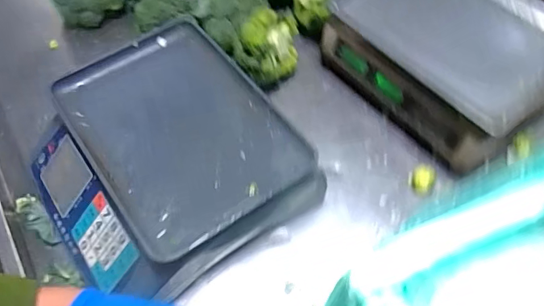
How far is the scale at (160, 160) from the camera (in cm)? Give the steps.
Edges: (57, 229), (264, 92)
True span ≈ 35.3 cm
Span in the image = √((264 - 57)² + (229 - 92)²) = 248 px
Focal length ≈ 450 px
Depth = focal length · true span / span in the image = 450 · 35.3 / 248 = 64.1 cm
